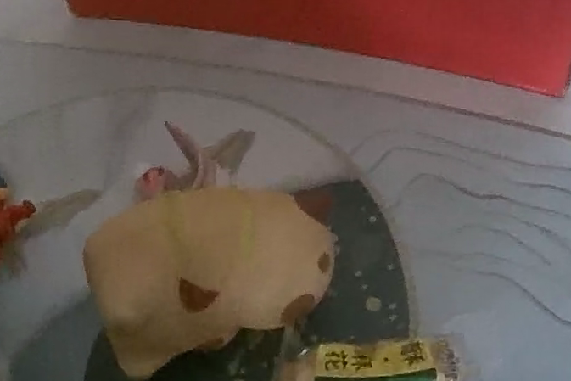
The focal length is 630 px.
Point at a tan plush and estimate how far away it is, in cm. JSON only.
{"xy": [187, 269], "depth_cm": 16.4}
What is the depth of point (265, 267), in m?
0.173
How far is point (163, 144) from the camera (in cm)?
25.6
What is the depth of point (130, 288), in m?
0.159
